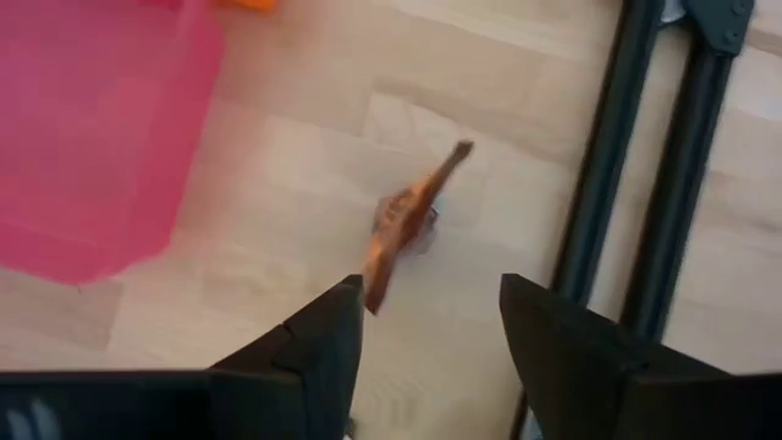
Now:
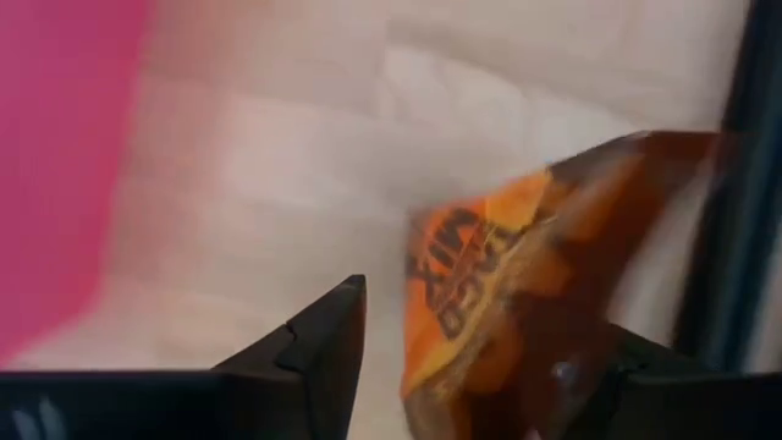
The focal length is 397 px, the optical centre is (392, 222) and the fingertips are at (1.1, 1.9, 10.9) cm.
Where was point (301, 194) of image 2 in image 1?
[311, 184]
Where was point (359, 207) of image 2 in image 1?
[348, 194]
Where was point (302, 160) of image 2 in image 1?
[313, 161]
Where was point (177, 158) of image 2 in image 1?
[231, 154]
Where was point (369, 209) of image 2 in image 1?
[354, 197]
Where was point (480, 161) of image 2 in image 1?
[428, 171]
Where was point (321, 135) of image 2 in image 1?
[327, 146]
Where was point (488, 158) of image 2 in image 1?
[433, 169]
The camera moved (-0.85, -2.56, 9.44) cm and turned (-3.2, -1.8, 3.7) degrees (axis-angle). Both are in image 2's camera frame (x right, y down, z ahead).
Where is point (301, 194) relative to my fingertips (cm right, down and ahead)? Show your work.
Same point in image 1: (311, 184)
Lens distortion: small
Without the rotation = (311, 184) rotated by (3.2, 1.8, -3.7) degrees = (320, 167)
Disparity in y = 167 - 194 = -27 px
Pixels from centre = 167 - 222 = -55 px
Depth = (focal length * move down - pixels from centre * move ahead) / disparity = (397 * (-2.56) - (-55) * 9.44) / (-27) = (-1016.32 - (-519.2)) / (-27) = -497.12 / (-27) = 18.4 cm
Right of the camera = (x - centre x) * depth / focal length = (301 - 392) * 18.4 / 397 = -4.2 cm
Down from the camera = (y - centre y) * depth / focal length = (194 - 222) * 18.4 / 397 = -1.3 cm
From the fingertips = (right, down, depth) - fingertips = (-4.2, -1.3, 18.4) - (1.1, 1.9, 10.9) = (-5.3, -3.2, 7.5) cm
Between the fingers? no
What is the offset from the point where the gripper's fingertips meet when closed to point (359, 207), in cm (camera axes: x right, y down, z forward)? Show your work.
Same point in image 1: (348, 194)
Lens distortion: small
Without the rotation = (348, 194) rotated by (3.2, 1.8, -3.7) degrees = (358, 174)
Disparity in y = 174 - 207 = -33 px
Pixels from centre = 174 - 222 = -48 px
Depth = (focal length * move down - pixels from centre * move ahead) / disparity = (397 * (-2.56) - (-48) * 9.44) / (-33) = (-1016.32 - (-453.12)) / (-33) = -563.2 / (-33) = 17.1 cm
Right of the camera = (x - centre x) * depth / focal length = (359 - 392) * 17.1 / 397 = -1.4 cm
Down from the camera = (y - centre y) * depth / focal length = (207 - 222) * 17.1 / 397 = -0.6 cm
From the fingertips = (right, down, depth) - fingertips = (-1.4, -0.6, 17.1) - (1.1, 1.9, 10.9) = (-2.5, -2.5, 6.2) cm
Between the fingers? no
